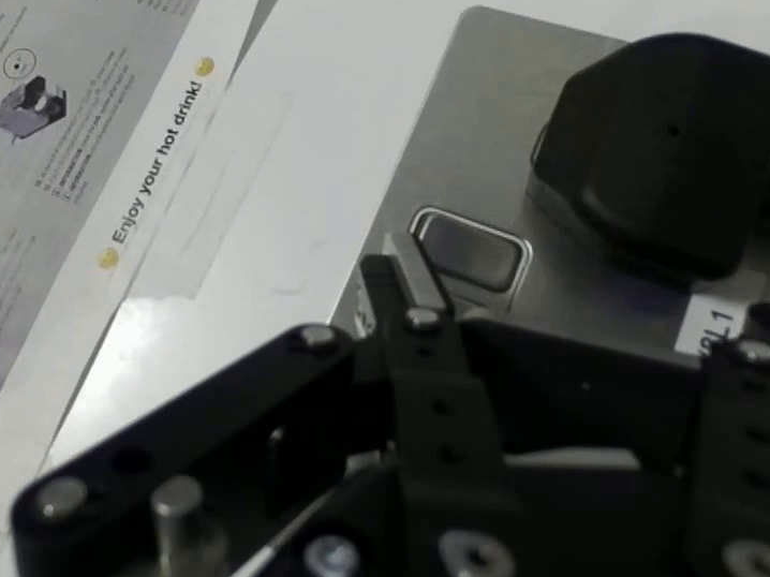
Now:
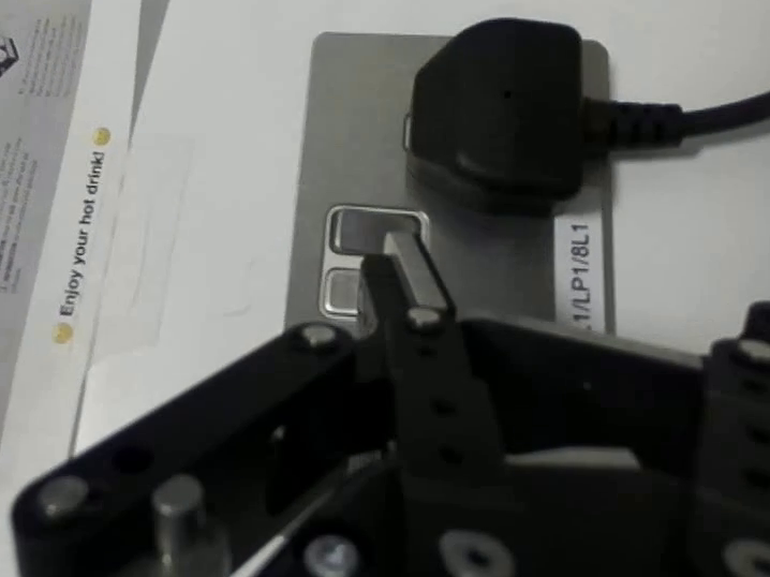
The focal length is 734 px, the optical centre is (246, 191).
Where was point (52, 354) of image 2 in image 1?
[92, 276]
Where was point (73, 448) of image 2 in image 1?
[85, 377]
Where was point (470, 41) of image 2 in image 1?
[647, 54]
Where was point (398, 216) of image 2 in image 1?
[497, 238]
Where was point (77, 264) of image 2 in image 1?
[142, 193]
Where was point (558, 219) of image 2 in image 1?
[696, 298]
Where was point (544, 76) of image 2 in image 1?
[731, 119]
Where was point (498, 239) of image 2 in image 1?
[611, 300]
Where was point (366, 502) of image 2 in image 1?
on the gripper
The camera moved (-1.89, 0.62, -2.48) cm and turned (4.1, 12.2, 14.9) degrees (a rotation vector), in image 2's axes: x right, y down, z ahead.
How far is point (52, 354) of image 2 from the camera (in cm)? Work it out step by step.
Match in image 1: (92, 276)
Lens distortion: small
With the camera's turn undone = (92, 276) rotated by (-4.1, -12.2, -14.9) degrees = (-46, 398)
Parallax in x = -46 - 52 = -98 px
Pixels from centre = -46 - 246 = -292 px
Depth = (focal length * move right - pixels from centre * move ahead) / parallax = (734 * (-1.89) - (-292) * (-2.48)) / (-98) = (-1387.26 - 724.16) / (-98) = -2111.42 / (-98) = 21.5 cm
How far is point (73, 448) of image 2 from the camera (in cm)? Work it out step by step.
Match in image 1: (85, 377)
Lens distortion: small
With the camera's turn undone = (85, 377) rotated by (-4.1, -12.2, -14.9) degrees = (-26, 508)
Parallax in x = -26 - 73 = -99 px
Pixels from centre = -26 - 246 = -272 px
Depth = (focal length * move right - pixels from centre * move ahead) / parallax = (734 * (-1.89) - (-272) * (-2.48)) / (-99) = (-1387.26 - 674.56) / (-99) = -2061.82 / (-99) = 20.8 cm
